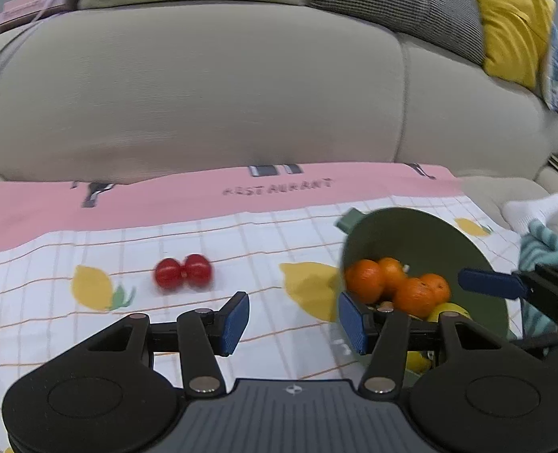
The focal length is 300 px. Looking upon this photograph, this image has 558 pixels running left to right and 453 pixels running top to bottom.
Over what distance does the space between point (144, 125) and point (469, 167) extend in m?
0.737

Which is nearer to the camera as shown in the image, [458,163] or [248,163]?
[248,163]

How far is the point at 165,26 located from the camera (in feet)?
1.178

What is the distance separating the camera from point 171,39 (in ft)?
1.205

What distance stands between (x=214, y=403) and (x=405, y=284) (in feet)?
0.866

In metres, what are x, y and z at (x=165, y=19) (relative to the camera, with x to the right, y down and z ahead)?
(-0.180, -0.319, 0.356)

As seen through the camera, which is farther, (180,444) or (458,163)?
(458,163)

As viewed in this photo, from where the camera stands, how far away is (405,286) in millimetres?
275

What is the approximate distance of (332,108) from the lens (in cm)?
48.7

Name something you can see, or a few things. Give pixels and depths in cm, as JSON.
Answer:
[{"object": "green bowl", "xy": [431, 235], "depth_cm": 32.1}, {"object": "striped teal cloth", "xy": [548, 251], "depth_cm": 32.1}, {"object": "white sock", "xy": [539, 209], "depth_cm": 45.4}, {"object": "beige sofa", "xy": [252, 92], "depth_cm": 43.6}]

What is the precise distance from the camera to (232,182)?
0.436m

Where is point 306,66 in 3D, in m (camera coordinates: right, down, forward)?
(0.044, -0.266, 0.446)

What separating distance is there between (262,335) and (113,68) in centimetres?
42.2

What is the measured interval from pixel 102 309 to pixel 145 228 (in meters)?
0.122

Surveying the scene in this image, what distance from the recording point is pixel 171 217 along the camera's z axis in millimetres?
368

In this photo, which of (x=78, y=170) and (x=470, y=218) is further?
(x=470, y=218)

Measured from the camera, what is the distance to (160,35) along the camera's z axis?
36.0 cm

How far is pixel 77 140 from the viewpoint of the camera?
37.7 centimetres
